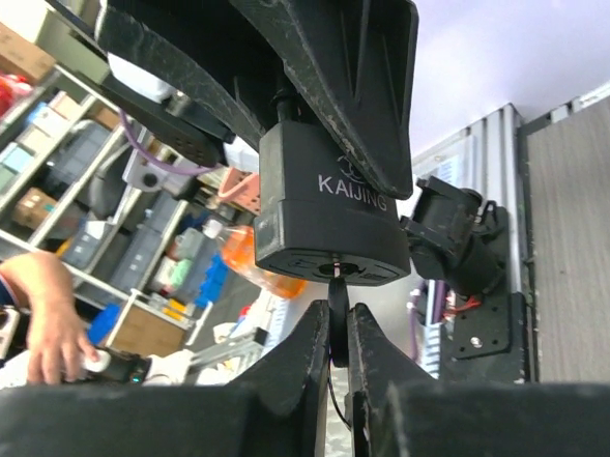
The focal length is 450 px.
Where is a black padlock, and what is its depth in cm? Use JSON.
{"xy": [325, 223], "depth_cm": 13.7}
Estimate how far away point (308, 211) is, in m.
0.137
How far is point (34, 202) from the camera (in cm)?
327.6
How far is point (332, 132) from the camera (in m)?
0.149
